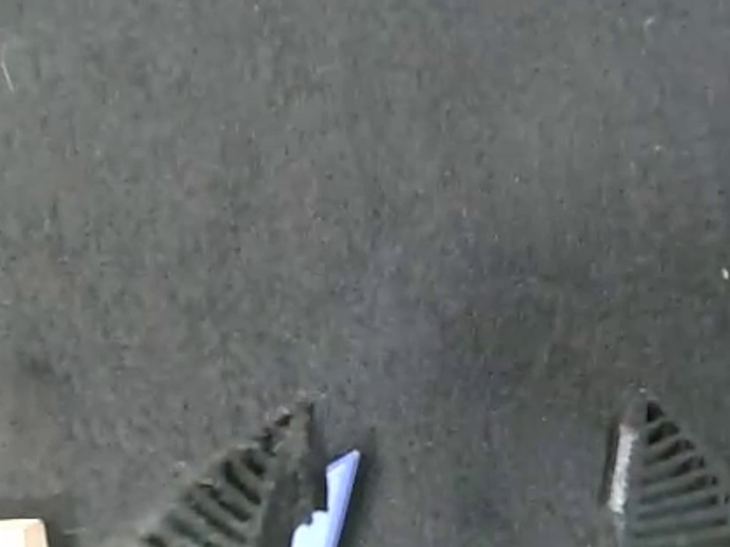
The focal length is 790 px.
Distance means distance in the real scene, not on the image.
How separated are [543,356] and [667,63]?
6.1 centimetres

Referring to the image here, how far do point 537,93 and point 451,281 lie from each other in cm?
4.0

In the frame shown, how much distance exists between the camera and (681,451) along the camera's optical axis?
109 mm

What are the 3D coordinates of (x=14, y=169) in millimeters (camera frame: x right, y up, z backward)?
(-71, 21, -165)

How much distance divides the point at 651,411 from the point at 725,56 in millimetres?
75

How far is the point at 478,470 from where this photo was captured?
5.96 inches

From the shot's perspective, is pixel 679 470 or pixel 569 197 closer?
pixel 679 470

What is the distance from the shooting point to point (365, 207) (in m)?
0.157

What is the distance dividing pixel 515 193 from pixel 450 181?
13 mm

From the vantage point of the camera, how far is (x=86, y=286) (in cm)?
16.2

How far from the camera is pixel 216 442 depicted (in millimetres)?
158

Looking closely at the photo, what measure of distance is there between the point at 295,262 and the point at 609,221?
6.1 cm

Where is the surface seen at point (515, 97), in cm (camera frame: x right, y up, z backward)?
(2.9, 3.4, -15.6)

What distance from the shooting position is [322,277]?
0.157 m

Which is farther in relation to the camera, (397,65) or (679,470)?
(397,65)

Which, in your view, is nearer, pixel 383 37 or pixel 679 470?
pixel 679 470

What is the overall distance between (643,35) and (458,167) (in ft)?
0.140

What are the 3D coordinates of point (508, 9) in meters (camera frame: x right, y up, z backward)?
(0.028, 0.051, -0.157)

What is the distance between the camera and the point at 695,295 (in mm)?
151

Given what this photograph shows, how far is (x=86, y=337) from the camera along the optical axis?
162 mm

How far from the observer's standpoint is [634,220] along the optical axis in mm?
152
